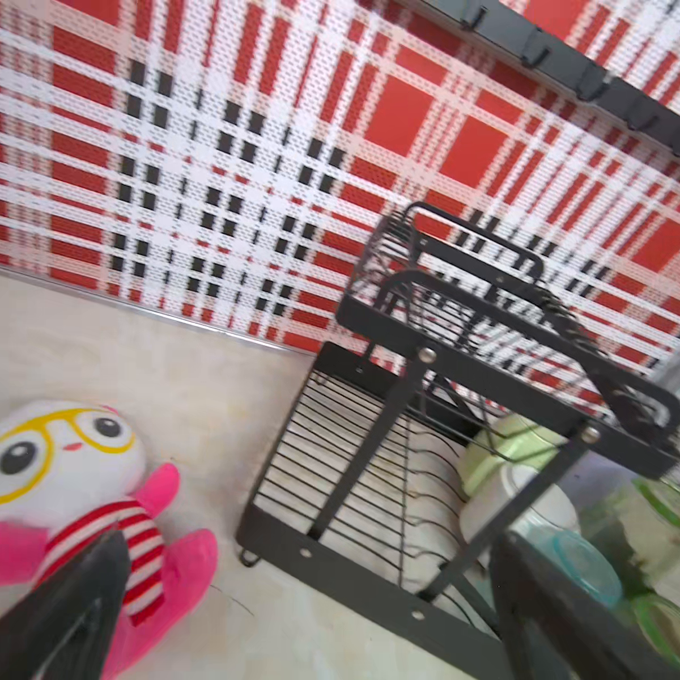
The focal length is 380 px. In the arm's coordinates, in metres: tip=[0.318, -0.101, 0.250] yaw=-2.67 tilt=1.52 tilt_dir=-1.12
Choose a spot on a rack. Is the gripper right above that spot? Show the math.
Rack: at (362, 582)
Spot straight below the gripper: below the picture
Offset right in the picture ≈ 0.121 m
Offset up in the picture ≈ 0.111 m
Picture right, in the arm's axes = (cos(yaw), sin(yaw)) = (cos(-2.67), sin(-2.67)) = (-0.891, -0.454)
Picture up, in the arm's axes = (-sin(yaw), cos(yaw)) = (0.454, -0.891)
Move = offset right × picture right + offset up × picture up = 0.121 × (-0.891, -0.454) + 0.111 × (0.454, -0.891) = (-0.057, -0.154) m
New position = tip + move = (0.318, -0.101) + (-0.057, -0.154) = (0.261, -0.255) m
Distance to move = √((-0.057)² + (-0.154)²) = 0.164 m
Lined up (within 0.02 m)? 0.164 ≥ 0.02, so no
